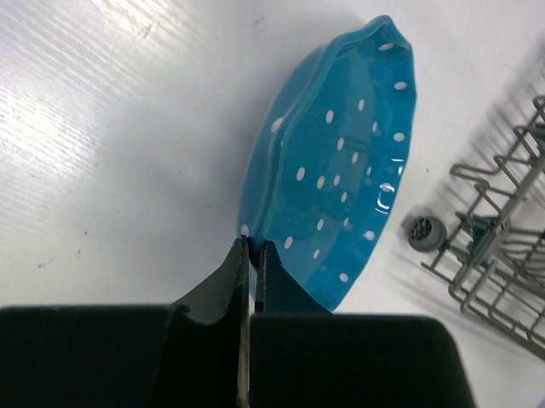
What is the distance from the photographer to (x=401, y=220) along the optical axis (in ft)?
1.077

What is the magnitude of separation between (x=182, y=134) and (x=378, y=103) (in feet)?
0.473

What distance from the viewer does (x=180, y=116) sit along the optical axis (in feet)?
0.730

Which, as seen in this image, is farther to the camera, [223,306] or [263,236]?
[263,236]

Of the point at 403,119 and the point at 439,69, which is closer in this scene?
the point at 403,119

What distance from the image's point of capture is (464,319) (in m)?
0.431

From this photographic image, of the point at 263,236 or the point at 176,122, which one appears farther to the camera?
the point at 176,122

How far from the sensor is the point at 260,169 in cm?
14.5

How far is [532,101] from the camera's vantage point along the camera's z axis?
33.4 centimetres

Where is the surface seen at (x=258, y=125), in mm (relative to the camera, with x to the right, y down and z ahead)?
(-9, -59, 244)

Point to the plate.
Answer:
(341, 171)

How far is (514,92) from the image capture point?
323mm

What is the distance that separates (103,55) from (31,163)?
8.0cm

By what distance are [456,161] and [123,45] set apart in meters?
0.305

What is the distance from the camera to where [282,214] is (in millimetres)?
224

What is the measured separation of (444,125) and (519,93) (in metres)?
0.094

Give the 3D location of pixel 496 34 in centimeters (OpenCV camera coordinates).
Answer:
(19.8, -15.2, 29.0)

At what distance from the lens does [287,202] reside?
225 millimetres
